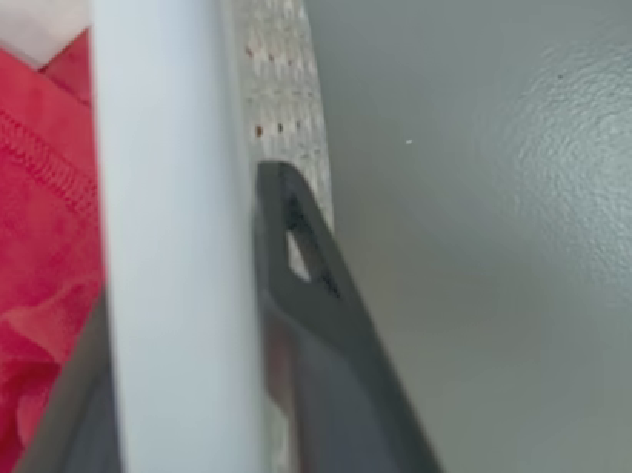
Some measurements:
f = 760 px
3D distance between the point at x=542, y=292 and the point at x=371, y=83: 6.6 centimetres
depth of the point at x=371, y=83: 19.9 centimetres
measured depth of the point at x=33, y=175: 13.6 centimetres
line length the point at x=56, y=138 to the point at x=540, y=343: 12.8 centimetres
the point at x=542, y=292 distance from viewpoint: 19.8 centimetres
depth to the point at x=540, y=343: 19.9 centimetres
